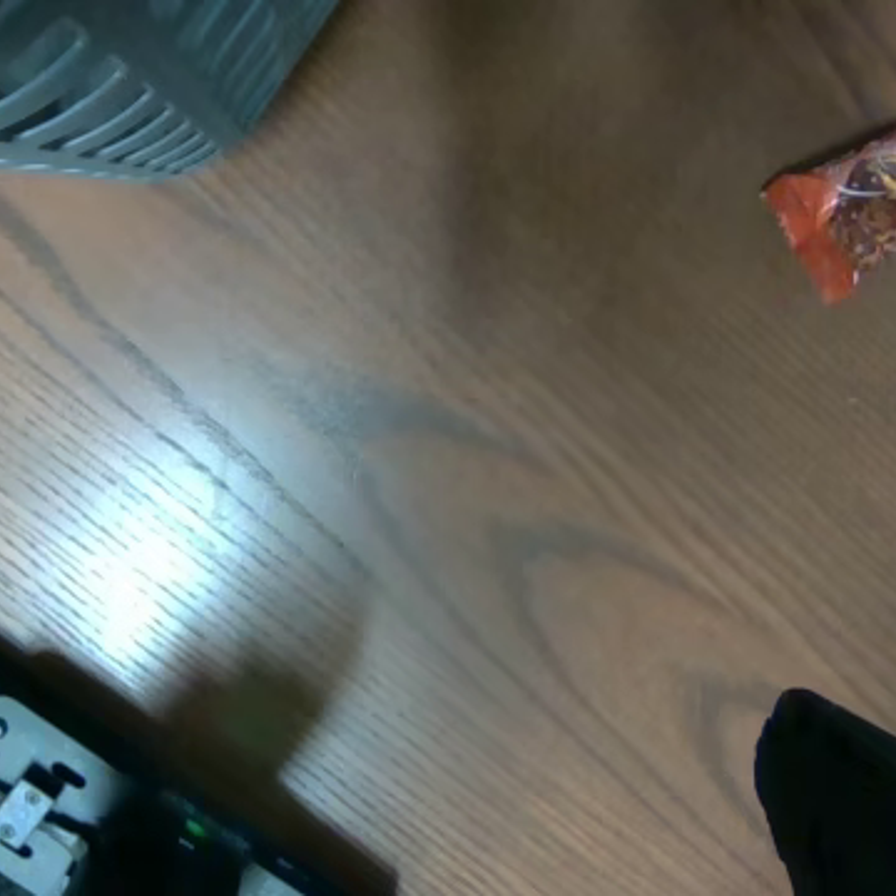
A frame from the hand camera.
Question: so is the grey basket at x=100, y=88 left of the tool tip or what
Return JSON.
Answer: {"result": true}

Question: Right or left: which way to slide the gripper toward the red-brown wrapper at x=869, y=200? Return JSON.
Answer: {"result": "right"}

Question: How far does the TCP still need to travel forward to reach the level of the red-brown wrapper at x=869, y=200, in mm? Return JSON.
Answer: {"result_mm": 244}

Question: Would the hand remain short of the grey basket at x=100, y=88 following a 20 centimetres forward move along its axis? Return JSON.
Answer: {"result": false}

